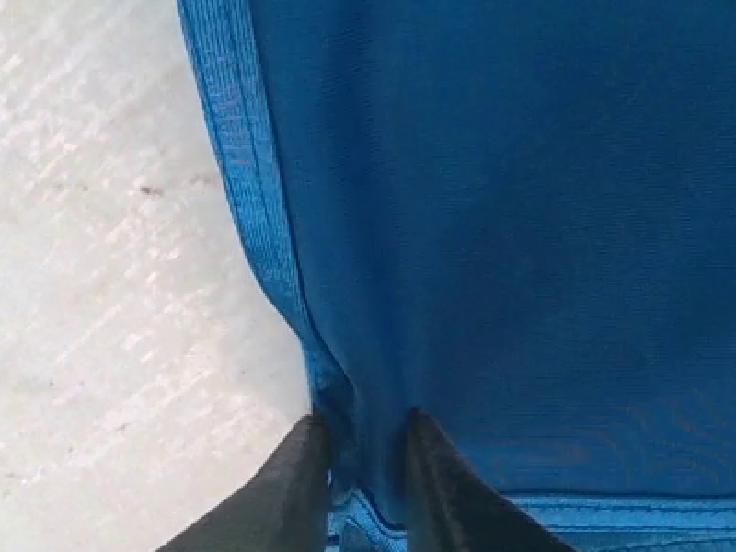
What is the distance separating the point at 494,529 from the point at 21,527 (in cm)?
11.3

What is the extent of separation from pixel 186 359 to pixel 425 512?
63 millimetres

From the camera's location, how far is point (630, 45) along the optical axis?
0.393 ft

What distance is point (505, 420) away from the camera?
14.9 cm

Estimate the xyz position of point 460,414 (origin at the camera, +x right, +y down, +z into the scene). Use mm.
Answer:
(17, 26, 147)

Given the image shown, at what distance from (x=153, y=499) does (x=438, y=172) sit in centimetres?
8.8

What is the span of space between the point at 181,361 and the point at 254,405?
1.6 cm

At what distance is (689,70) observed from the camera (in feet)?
0.399

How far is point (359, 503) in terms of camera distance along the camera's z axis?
0.495 feet

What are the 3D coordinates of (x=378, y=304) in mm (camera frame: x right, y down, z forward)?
(2, 5, 135)

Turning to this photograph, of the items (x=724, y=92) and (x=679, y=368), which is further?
(x=679, y=368)

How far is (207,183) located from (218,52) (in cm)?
2.2

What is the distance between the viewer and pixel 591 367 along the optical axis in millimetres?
144

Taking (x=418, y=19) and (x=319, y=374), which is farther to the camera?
(x=319, y=374)

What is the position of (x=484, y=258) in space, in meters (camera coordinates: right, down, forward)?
(0.020, -0.003, 0.134)

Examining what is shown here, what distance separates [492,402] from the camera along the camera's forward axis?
0.480ft

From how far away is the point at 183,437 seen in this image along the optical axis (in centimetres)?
15.1

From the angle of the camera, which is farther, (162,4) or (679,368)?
(679,368)

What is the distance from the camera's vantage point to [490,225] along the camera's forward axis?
0.432 feet

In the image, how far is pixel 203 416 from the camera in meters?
0.149

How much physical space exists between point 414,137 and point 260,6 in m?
0.030
